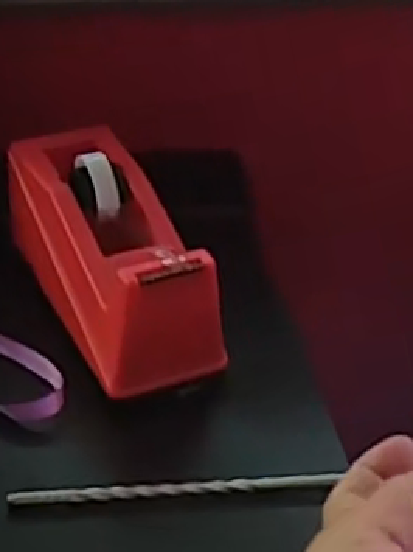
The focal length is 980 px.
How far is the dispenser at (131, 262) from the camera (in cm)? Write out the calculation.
Edges: (44, 135), (192, 381)
Real span ≈ 14.2 cm
Span in the image = √((192 − 44)² + (381 − 135)²) = 287 px
Distance = focal length × real span ÷ span in the image = 980 × 14.2 ÷ 287 = 48.5 cm
